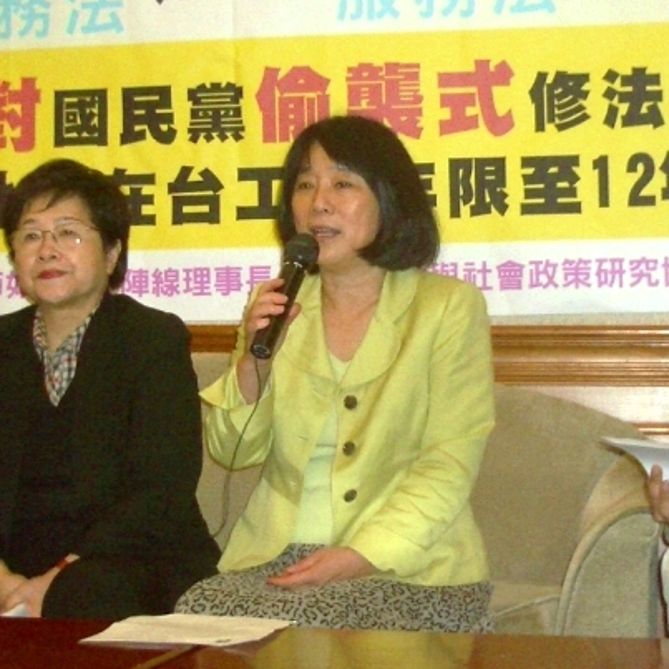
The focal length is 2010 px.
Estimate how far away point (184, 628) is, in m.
2.615
